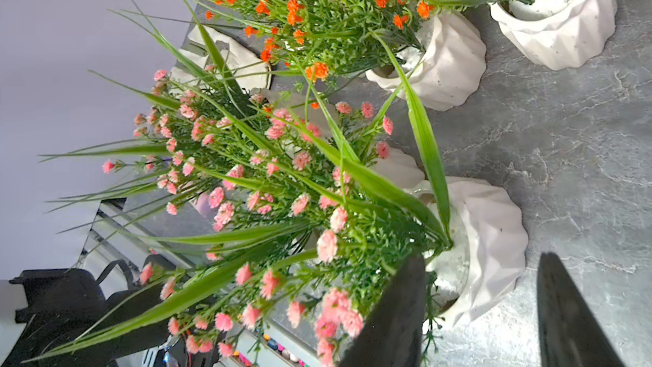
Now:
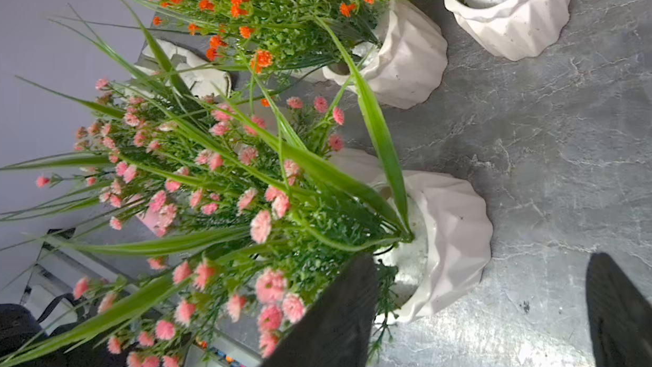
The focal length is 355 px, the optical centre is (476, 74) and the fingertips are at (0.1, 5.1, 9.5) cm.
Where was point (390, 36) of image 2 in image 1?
[434, 42]
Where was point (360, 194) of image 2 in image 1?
[408, 205]
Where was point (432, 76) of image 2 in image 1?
[471, 80]
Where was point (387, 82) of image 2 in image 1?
[429, 87]
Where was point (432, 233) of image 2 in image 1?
[474, 245]
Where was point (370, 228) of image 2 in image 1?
[416, 237]
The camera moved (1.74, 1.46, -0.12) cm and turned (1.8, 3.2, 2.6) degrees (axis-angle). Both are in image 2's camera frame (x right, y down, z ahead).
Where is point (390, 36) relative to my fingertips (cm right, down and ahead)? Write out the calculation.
Match in image 1: (434, 42)
Lens distortion: small
Without the rotation = (434, 42) rotated by (-1.8, -3.2, -2.6) degrees = (413, 55)
Shift in x = 413 - 390 = 23 px
Pixels from centre = 413 - 476 = -63 px
Depth = (focal length * move right - pixels from centre * move ahead) / shift = (355 * 1.74 - (-63) * (-0.12)) / 23 = (617.7 - 7.56) / 23 = 610.14 / 23 = 26.5 cm
Right of the camera ≈ -6.4 cm
Down from the camera ≈ -2.6 cm
Offset = (right, down, depth) - fingertips = (-6.4, -2.6, 26.5) - (0.1, 5.1, 9.5) = (-6.5, -7.7, 17.0) cm
Between the fingers? no
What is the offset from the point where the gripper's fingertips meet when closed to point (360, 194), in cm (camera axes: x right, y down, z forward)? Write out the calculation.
Match in image 1: (408, 205)
Lens distortion: small
Without the rotation = (408, 205) rotated by (-1.8, -3.2, -2.6) degrees = (393, 223)
Shift in x = 393 - 360 = 33 px
Pixels from centre = 393 - 476 = -83 px
Depth = (focal length * move right - pixels from centre * move ahead) / shift = (355 * 1.74 - (-83) * (-0.12)) / 33 = (617.7 - 9.96) / 33 = 607.74 / 33 = 18.4 cm
Right of the camera ≈ -6.1 cm
Down from the camera ≈ 5.8 cm
Offset = (right, down, depth) - fingertips = (-6.1, 5.8, 18.4) - (0.1, 5.1, 9.5) = (-6.2, 0.7, 8.9) cm
Between the fingers? no
